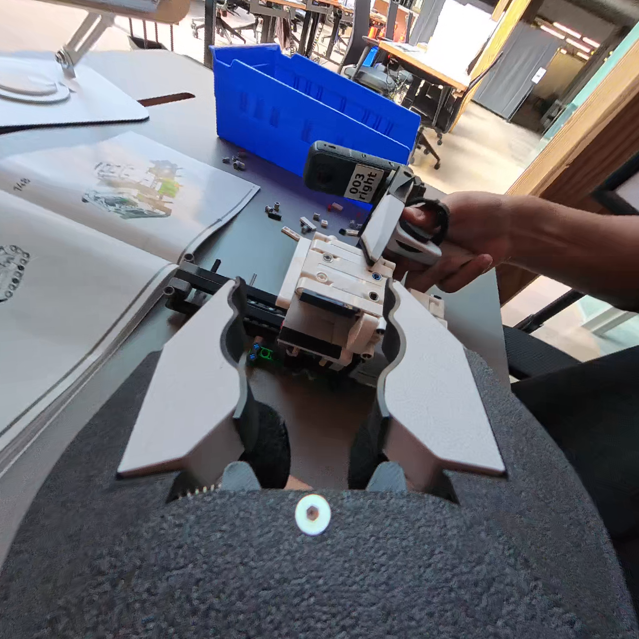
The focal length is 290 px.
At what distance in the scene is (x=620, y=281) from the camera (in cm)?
29.4

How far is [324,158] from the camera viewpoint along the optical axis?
27.5 cm

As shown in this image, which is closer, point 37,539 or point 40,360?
point 37,539

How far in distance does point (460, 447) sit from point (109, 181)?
35.7cm

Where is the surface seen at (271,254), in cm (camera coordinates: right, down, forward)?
(-5.1, -7.1, 30.9)

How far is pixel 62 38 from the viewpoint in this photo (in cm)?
218.2

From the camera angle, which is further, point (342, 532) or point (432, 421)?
point (432, 421)

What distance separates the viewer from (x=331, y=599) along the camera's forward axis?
0.138 ft

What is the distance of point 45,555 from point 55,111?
47.9cm

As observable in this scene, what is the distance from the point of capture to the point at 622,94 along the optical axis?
1.737ft

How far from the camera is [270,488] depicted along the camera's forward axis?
6.80 inches

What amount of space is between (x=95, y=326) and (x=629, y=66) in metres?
0.96

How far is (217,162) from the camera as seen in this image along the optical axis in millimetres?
386

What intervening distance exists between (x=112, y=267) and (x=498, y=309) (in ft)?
1.42

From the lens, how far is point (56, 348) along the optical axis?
0.18 metres

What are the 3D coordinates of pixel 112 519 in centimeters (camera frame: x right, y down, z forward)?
(-3.7, 3.6, 5.3)

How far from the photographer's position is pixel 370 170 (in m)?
0.28

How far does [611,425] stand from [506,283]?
26.65 inches

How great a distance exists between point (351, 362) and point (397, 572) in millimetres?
147

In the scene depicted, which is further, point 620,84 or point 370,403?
point 620,84

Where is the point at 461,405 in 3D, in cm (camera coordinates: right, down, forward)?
(3.6, 2.2, 7.5)

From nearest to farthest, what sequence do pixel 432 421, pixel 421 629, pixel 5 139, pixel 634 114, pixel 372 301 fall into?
pixel 421 629 → pixel 432 421 → pixel 372 301 → pixel 5 139 → pixel 634 114

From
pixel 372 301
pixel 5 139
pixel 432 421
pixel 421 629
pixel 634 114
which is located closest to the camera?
pixel 421 629
